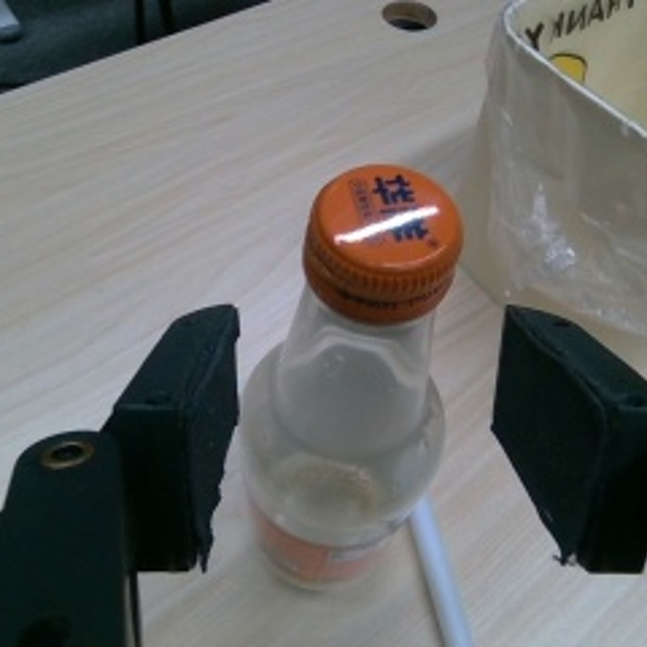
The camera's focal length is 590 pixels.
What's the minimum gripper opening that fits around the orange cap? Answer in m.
about 0.026 metres
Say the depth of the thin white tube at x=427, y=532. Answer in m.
about 0.271 metres
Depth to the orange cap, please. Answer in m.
about 0.098 metres
